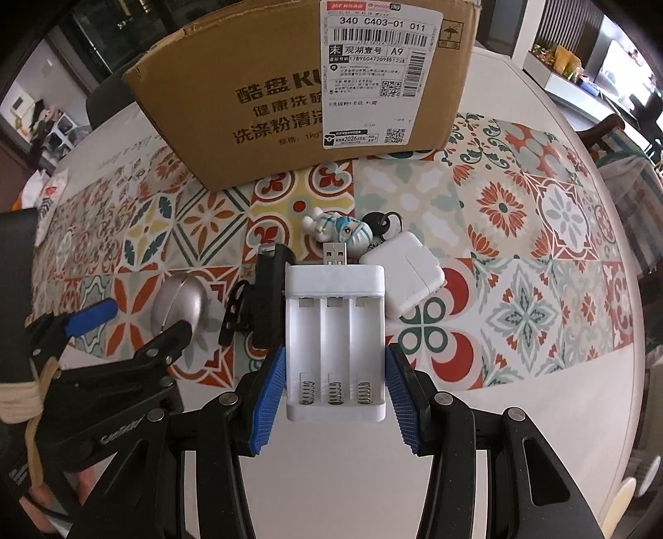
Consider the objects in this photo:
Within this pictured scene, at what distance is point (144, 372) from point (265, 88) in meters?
0.180

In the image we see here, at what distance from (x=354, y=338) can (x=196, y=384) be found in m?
0.145

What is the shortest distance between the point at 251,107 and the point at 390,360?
0.177 meters

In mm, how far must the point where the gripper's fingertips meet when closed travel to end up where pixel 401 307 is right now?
49

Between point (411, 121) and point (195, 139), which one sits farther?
point (411, 121)

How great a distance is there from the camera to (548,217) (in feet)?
0.596

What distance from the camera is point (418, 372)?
9.1 cm

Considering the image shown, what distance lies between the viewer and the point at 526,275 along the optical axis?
6.73 inches

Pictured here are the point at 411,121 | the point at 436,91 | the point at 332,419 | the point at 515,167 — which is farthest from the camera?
the point at 515,167

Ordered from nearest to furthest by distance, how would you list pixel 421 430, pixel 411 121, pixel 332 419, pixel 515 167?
pixel 421 430, pixel 332 419, pixel 411 121, pixel 515 167

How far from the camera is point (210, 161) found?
0.175m

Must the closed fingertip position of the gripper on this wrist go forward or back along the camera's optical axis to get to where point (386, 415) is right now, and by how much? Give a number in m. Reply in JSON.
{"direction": "forward", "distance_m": 0.028}

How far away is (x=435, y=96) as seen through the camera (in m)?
0.144

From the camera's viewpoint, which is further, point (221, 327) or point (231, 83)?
point (221, 327)

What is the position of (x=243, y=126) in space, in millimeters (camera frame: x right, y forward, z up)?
(-67, 151, 116)

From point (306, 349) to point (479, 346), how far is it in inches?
5.03

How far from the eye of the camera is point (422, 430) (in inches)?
2.59

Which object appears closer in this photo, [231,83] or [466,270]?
[231,83]

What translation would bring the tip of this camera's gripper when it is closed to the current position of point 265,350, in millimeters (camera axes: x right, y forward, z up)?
(-52, 48, -11)

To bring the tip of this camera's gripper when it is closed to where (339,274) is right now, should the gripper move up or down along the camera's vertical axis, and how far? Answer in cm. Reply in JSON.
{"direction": "up", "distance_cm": 4.2}

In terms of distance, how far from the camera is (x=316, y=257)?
192 millimetres

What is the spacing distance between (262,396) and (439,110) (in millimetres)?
223

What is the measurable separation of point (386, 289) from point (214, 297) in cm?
13.6

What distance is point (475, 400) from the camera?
15.2 centimetres

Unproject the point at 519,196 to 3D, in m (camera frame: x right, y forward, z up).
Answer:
(0.179, 0.190, 0.087)

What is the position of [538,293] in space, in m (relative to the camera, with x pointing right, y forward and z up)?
(0.172, 0.165, -0.006)

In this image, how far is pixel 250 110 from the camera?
139 mm
